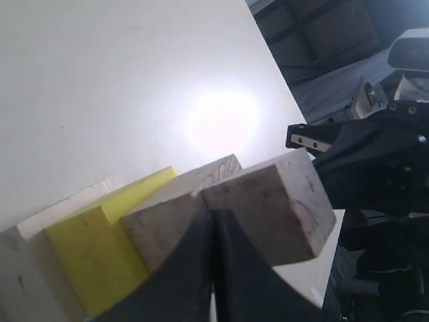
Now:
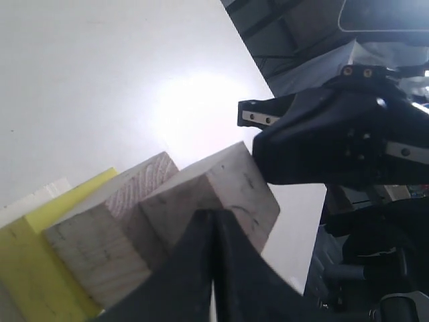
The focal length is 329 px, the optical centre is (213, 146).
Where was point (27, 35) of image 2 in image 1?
[79, 37]
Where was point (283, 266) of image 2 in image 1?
[304, 275]
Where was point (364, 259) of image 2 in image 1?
[379, 276]
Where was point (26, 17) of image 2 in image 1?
[78, 20]
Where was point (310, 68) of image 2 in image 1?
[330, 79]
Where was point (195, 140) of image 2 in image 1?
[224, 145]
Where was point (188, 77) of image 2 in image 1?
[219, 83]
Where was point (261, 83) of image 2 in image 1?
[286, 92]
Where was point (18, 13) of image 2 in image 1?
[71, 15]
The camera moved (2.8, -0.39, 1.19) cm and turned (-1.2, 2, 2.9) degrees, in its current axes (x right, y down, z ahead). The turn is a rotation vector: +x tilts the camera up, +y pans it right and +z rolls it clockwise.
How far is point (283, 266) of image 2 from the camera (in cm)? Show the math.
Same point in image 1: (304, 275)
Lens distortion: small
Corrected for the turn = (304, 275) rotated by (1.2, -2, -2.9) degrees = (297, 262)
Disparity in x = 297 − 283 = 14 px
Pixels from centre = 297 − 213 = 84 px
Depth = (focal length × move right − pixels from centre × move ahead) / disparity = (329 × 2.8 − 84 × 1.19) / 14 = (921.2 − 99.96) / 14 = 821.24 / 14 = 58.7 cm
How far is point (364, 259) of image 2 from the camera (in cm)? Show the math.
Same point in image 1: (379, 276)
Lens distortion: small
Corrected for the turn = (379, 276) rotated by (1.2, -2, -2.9) degrees = (370, 258)
Disparity in x = 370 − 364 = 6 px, too small to triangulate
Depth ≈ 142.0 cm
